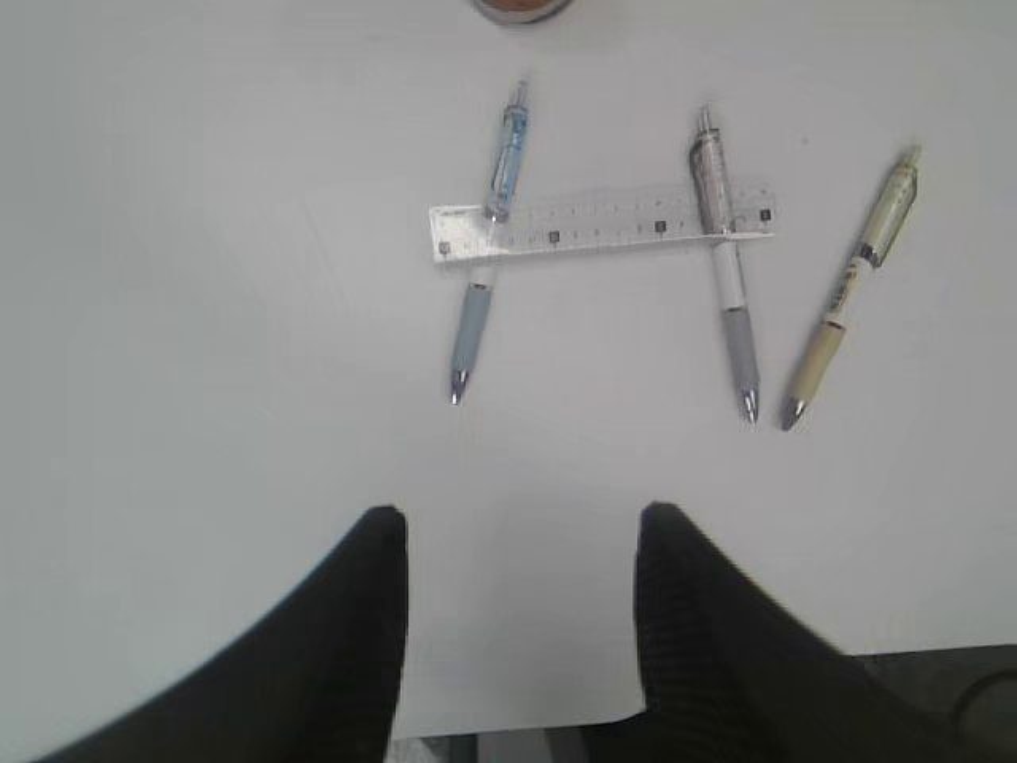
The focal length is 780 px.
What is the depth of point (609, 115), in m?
0.367
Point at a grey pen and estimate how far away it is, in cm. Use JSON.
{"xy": [517, 112], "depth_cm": 35.5}
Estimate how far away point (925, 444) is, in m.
0.386
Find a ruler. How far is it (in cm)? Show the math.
Position in the image: (655, 215)
Edge pixels: (433, 236), (775, 206)
Apparent span = √((775 - 433)² + (236 - 206)²) = 343 px
Physical span ≈ 16.1 cm
Depth = focal length × physical span / apparent span = 780 × 16.1 / 343 = 36.6 cm
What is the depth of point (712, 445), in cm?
37.6
